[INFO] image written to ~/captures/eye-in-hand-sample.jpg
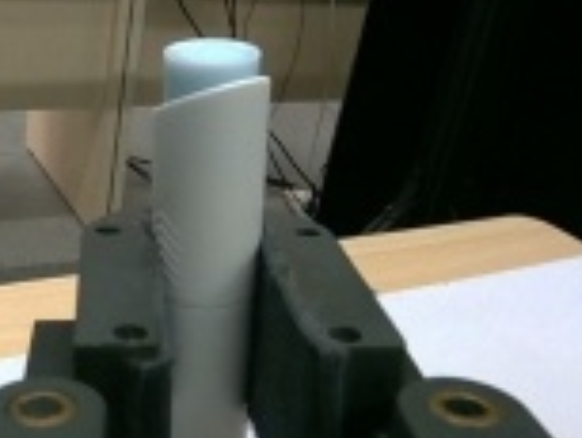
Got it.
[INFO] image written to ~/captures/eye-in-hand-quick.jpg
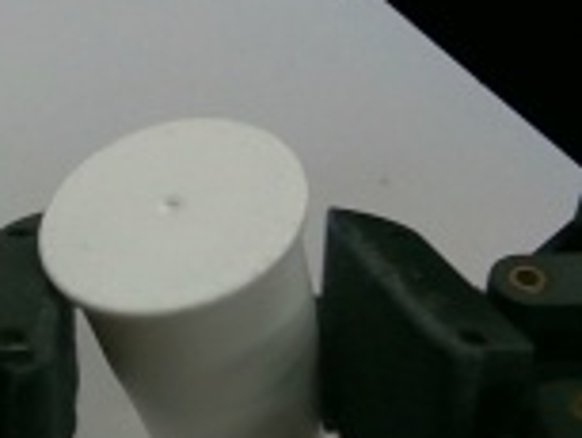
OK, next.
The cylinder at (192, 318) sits 7.9 cm from the camera.
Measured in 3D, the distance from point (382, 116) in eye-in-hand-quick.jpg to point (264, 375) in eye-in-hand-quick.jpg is 31.3 cm.
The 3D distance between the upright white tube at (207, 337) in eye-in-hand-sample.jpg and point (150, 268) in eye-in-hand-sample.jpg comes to 1.2 cm.
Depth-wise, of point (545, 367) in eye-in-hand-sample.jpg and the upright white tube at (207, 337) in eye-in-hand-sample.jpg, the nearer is the upright white tube at (207, 337) in eye-in-hand-sample.jpg.
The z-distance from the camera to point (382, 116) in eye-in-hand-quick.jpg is 39.2 cm.
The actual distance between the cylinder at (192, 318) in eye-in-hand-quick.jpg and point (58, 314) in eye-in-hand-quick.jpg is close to 1.3 cm.
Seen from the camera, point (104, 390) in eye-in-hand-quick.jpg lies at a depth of 19.8 cm.
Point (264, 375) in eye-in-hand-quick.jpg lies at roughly 8.8 cm from the camera.
